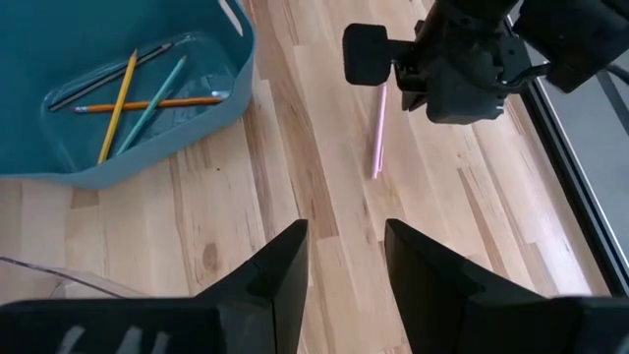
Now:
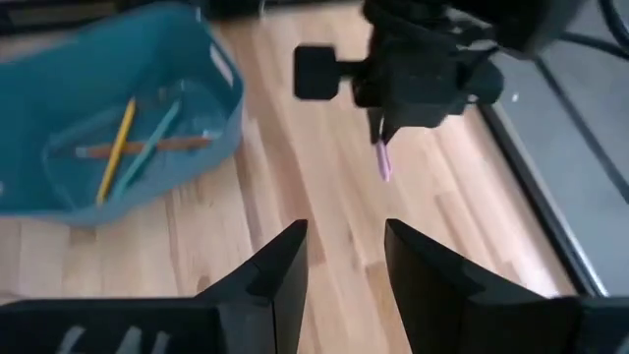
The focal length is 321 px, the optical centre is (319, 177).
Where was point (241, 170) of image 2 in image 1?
[250, 133]
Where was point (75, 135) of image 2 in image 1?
[74, 90]
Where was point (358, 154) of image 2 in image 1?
[377, 120]
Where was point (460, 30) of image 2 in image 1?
out of view
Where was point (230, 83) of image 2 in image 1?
[240, 35]
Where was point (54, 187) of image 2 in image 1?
[54, 145]
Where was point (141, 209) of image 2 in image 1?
[144, 172]
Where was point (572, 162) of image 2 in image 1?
[601, 138]
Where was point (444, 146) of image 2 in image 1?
hidden
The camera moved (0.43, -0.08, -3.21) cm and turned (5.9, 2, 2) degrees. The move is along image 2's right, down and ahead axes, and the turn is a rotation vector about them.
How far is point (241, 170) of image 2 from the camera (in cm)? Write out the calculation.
Match in image 1: (250, 133)
Lens distortion: small
Without the rotation = (250, 133) rotated by (-5.9, -2, -2) degrees = (238, 169)
Parallax in x = 238 - 241 = -3 px, too small to triangulate
Depth by eye ≈ 45.4 cm
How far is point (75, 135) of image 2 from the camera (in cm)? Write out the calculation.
Match in image 1: (74, 90)
Lens distortion: small
Without the rotation = (74, 90) rotated by (-5.9, -2, -2) degrees = (59, 132)
Parallax in x = 59 - 75 = -16 px
Pixels from centre = 59 - 319 = -260 px
Depth = (focal length * move right - pixels from centre * move ahead) / parallax = (321 * 0.43 - (-260) * (-3.21)) / (-16) = (138.03 - 834.6) / (-16) = -696.57 / (-16) = 43.5 cm
